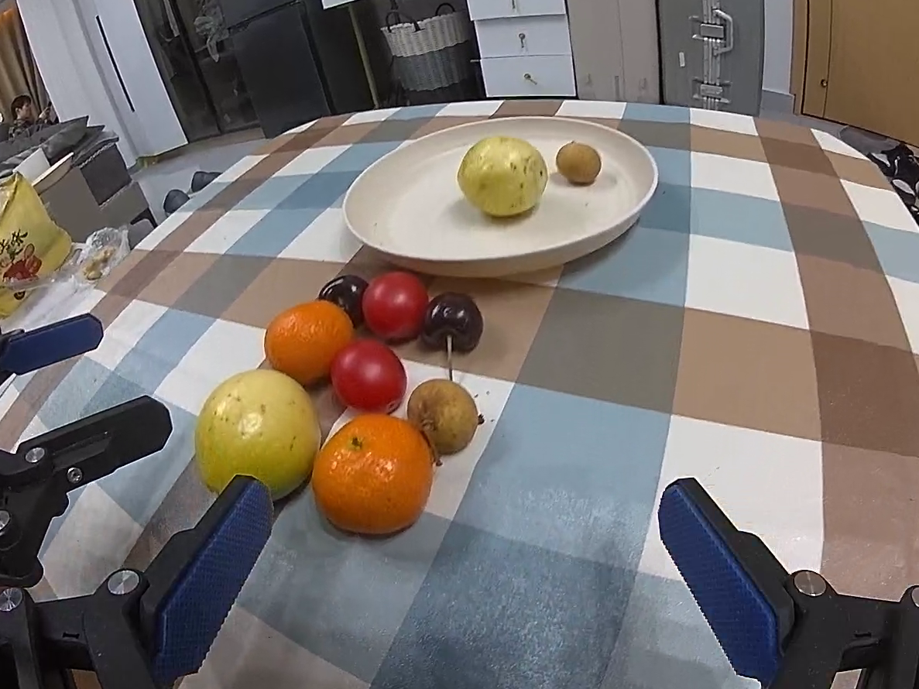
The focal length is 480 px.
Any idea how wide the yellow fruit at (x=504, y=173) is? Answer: My estimate is 50 millimetres.
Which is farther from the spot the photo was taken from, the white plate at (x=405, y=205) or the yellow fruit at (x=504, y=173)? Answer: The white plate, by depth.
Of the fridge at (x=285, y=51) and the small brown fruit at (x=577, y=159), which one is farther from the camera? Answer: Probably the fridge.
